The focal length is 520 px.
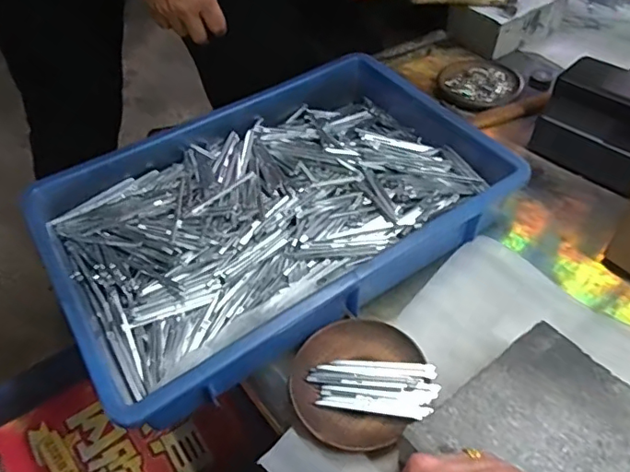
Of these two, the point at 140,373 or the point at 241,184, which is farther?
the point at 241,184

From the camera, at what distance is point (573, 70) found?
0.64 meters

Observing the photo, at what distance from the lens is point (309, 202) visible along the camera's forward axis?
0.55 meters

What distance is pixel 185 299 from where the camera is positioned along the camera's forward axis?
0.50 metres

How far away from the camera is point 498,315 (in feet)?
1.61

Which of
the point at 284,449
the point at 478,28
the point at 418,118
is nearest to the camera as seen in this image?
the point at 284,449

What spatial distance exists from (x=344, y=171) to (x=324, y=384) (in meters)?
0.23

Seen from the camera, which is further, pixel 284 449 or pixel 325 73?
pixel 325 73

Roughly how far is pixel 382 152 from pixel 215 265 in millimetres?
219

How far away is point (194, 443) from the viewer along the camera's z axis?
27.63 inches

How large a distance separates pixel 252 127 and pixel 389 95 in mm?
175

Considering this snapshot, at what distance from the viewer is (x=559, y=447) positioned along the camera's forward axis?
1.175 ft

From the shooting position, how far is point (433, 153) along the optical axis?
587mm

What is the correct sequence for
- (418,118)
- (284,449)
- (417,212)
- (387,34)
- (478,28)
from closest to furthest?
(284,449)
(417,212)
(418,118)
(478,28)
(387,34)

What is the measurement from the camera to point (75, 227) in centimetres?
53.3

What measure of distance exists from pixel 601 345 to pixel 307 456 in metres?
0.27

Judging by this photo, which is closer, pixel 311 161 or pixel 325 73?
pixel 311 161

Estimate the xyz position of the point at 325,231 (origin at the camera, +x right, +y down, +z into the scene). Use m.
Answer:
(0.011, -0.004, 0.528)

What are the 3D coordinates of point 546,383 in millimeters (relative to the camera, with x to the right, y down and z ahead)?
(171, 109, 387)

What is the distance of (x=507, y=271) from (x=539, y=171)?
0.17 metres

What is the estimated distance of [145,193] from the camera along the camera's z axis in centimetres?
55.1

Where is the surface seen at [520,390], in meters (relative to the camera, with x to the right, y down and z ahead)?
(0.151, 0.113, 0.385)

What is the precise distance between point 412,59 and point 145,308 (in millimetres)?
543
